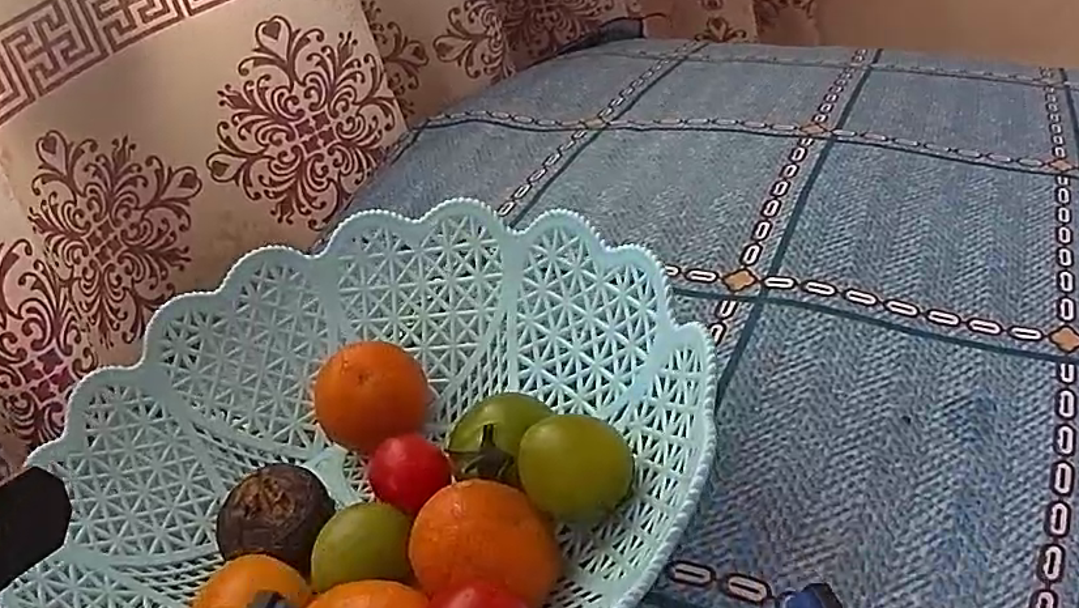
- If I tell a helper to swap the dark wrinkled fruit at (277, 514) with the green fruit at (575, 460), in which direction would they carry the dark wrinkled fruit at (277, 514) across the image, left or right?
- Right.
- Which direction, right or left, would you tug the dark wrinkled fruit at (277, 514) to get it farther from the middle of the image?
- Left.
